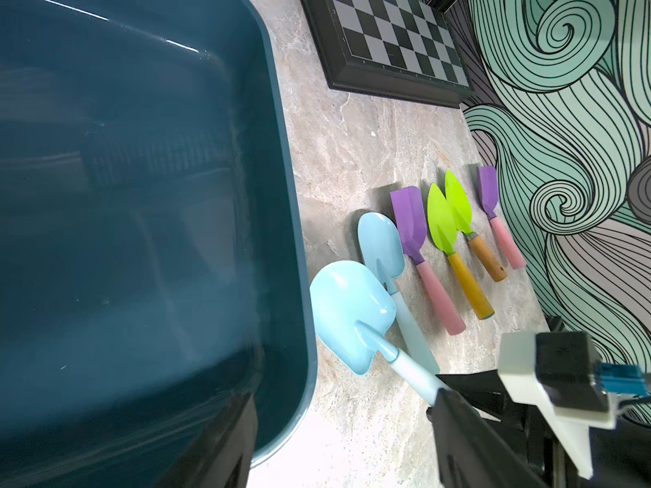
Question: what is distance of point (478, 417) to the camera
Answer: 0.076 m.

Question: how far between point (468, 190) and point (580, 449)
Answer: 0.434 m.

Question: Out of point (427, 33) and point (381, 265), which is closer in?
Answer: Point (381, 265).

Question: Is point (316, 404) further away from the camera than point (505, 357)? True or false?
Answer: True.

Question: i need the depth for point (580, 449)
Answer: 0.162 m.

